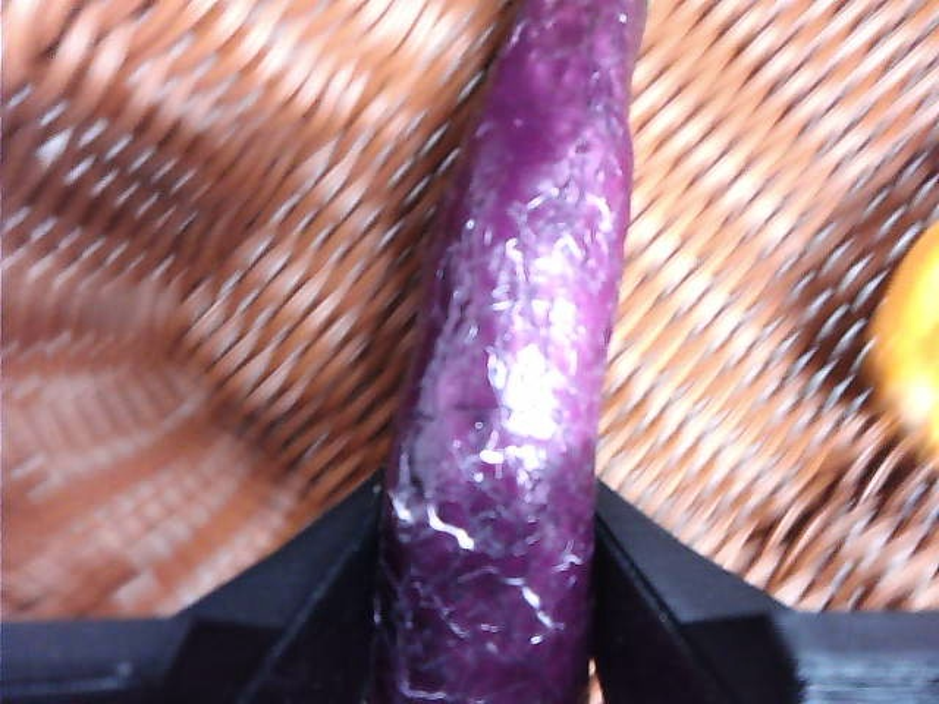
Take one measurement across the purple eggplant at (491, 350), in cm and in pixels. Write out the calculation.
True span ≈ 3.0 cm
Edges: (422, 344), (604, 360)
Span in pixels = sqrt((604 - 422)^2 + (360 - 344)^2) = 183 px
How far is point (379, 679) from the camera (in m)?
0.101
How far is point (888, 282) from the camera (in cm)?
15.4
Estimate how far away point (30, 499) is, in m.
0.132
